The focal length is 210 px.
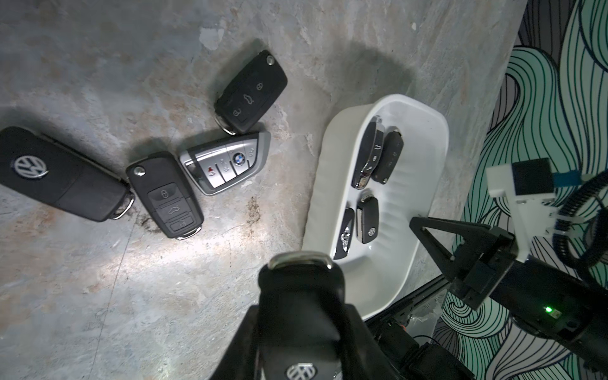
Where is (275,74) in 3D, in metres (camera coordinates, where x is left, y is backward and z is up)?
(0.021, -0.181, 0.095)

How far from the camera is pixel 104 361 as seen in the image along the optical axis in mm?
187

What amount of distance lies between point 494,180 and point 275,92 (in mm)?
245

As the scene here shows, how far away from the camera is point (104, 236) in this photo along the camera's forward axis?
162 millimetres

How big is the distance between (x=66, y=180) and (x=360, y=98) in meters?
0.268

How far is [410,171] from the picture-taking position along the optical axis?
28.9 centimetres

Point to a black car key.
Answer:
[301,290]

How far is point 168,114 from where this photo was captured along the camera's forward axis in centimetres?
16.2

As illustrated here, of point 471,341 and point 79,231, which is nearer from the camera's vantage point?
point 79,231

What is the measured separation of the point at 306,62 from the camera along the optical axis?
20.7 cm

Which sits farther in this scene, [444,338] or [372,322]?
[444,338]

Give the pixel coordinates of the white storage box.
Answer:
[329,170]

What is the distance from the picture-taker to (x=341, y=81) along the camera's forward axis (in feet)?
0.768

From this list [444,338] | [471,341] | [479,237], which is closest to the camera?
[479,237]

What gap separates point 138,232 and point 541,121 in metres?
0.718

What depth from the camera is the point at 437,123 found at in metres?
0.234

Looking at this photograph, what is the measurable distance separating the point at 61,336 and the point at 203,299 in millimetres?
103

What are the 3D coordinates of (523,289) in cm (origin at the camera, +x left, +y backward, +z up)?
(-21.7, -20.6, -8.7)

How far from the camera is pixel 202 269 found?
212 mm
